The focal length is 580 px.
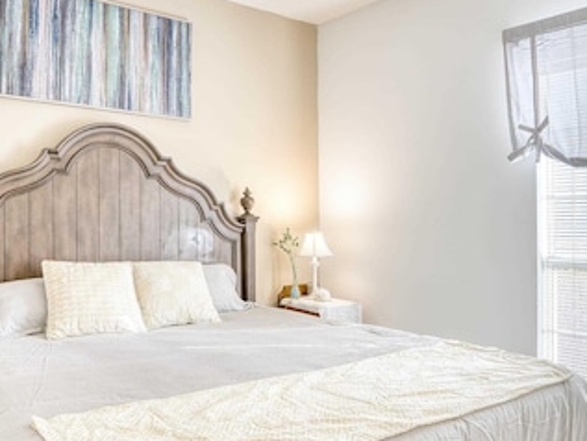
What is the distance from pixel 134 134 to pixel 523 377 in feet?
8.04

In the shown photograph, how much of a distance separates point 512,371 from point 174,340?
140cm

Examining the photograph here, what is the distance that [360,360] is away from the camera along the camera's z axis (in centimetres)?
231

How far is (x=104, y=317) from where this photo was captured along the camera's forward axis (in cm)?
274

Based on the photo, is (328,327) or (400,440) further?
(328,327)

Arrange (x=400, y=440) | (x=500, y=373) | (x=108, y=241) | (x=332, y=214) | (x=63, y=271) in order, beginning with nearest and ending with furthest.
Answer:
(x=400, y=440)
(x=500, y=373)
(x=63, y=271)
(x=108, y=241)
(x=332, y=214)

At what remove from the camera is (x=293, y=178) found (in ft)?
14.4

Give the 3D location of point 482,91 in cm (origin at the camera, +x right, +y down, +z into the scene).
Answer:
(109, -76, 353)

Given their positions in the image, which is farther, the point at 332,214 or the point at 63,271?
the point at 332,214

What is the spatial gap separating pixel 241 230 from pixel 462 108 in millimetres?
1595

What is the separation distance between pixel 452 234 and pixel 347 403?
213cm

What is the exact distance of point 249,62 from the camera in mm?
4130

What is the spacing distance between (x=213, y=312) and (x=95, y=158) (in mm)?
1132

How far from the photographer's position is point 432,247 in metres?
3.77

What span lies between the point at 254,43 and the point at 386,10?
932 mm

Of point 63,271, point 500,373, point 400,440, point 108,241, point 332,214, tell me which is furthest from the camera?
point 332,214

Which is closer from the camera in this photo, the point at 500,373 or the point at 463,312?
the point at 500,373

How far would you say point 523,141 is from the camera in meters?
3.32

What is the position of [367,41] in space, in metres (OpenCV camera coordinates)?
(0.51, -1.27, 4.18)

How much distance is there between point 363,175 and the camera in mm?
4211

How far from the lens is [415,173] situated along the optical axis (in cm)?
386

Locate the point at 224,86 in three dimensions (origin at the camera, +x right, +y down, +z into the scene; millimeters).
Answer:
(-486, -932, 3997)

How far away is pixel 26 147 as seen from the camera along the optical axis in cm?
313
